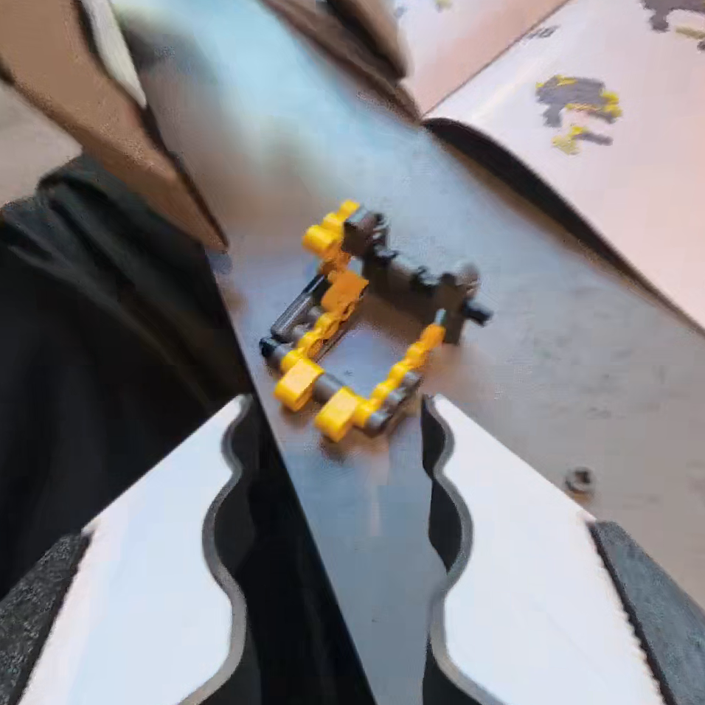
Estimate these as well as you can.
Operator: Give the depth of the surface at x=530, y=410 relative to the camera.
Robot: 179mm
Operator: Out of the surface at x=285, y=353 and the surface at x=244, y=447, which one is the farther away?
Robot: the surface at x=285, y=353
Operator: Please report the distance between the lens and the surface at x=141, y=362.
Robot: 202mm
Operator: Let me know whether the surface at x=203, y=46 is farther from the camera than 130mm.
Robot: yes
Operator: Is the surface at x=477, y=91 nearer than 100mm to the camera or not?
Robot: no
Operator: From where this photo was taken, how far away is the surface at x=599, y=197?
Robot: 201mm
